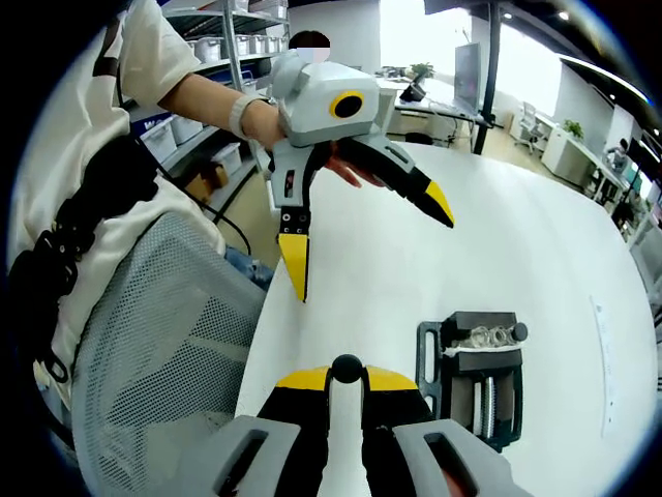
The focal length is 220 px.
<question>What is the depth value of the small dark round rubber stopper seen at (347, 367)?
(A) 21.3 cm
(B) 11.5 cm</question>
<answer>(B) 11.5 cm</answer>
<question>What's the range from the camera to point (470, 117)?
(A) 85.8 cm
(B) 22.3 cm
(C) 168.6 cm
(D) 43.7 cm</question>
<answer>(D) 43.7 cm</answer>
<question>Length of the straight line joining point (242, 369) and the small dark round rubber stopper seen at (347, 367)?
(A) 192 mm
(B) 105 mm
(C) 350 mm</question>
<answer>(A) 192 mm</answer>
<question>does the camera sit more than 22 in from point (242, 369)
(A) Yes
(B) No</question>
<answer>(B) No</answer>
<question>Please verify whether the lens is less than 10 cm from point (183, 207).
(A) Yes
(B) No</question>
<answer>(B) No</answer>
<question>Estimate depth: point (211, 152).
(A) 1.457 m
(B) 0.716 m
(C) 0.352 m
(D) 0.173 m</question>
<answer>(A) 1.457 m</answer>
